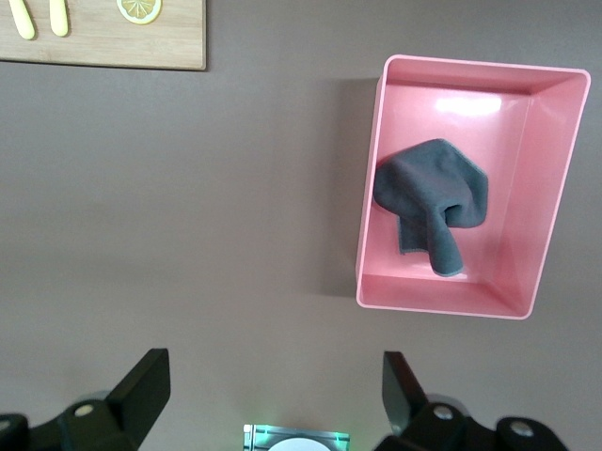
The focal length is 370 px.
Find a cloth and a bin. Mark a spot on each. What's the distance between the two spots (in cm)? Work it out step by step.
Cloth: at (433, 201), depth ≈ 47.9 cm
Bin: at (556, 199), depth ≈ 45.5 cm
Difference in the image plane ≈ 14.8 cm
Depth difference = 47.9 - 45.5 = 2.4 cm
Straight-line distance = √(difference in the image plane² + depth difference²) = √(14.8² + 2.4²) = 15.0 cm
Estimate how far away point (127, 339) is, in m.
0.63
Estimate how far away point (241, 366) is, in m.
0.64
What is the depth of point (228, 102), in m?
0.53
